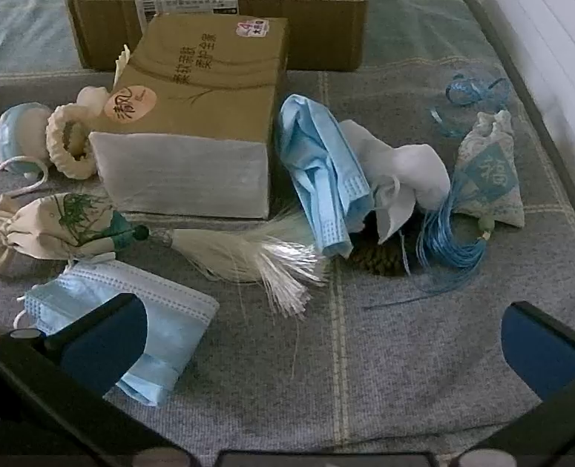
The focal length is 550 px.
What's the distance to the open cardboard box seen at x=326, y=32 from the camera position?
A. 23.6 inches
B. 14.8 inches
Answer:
B
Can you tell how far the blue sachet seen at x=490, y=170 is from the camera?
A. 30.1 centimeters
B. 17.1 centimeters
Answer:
A
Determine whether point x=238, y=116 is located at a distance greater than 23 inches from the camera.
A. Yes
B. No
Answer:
B
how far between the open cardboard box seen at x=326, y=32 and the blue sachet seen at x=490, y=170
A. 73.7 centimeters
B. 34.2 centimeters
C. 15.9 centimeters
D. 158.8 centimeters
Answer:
C
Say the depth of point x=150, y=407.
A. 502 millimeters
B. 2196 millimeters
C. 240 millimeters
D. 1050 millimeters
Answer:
C
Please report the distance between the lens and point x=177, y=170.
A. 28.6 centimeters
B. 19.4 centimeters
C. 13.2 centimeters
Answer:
A
